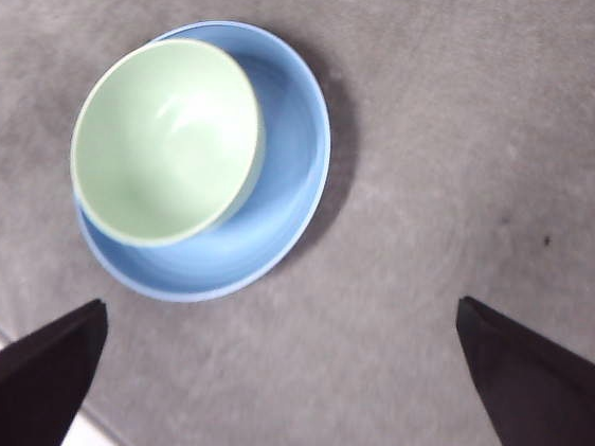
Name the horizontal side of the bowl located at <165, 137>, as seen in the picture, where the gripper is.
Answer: right
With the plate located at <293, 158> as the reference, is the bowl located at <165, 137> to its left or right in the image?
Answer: left
